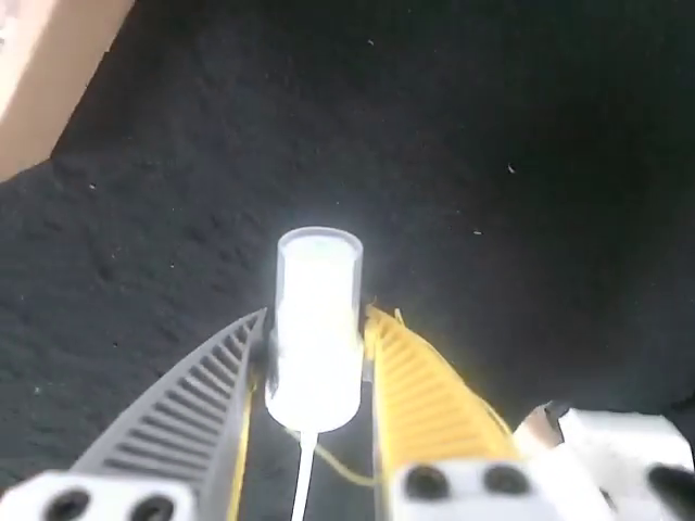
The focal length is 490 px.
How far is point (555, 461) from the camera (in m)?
0.241
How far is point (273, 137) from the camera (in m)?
0.202
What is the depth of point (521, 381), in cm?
23.8
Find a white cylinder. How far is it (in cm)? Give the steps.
Position in the image: (315, 398)
Opposite edges: (274, 327), (358, 332)
Span in the image = sqrt((358 - 274)^2 + (332 - 327)^2) = 84 px
Physical span: about 2.1 cm
Depth = focal length * physical span / span in the image = 490 * 2.1 / 84 = 12.2 cm
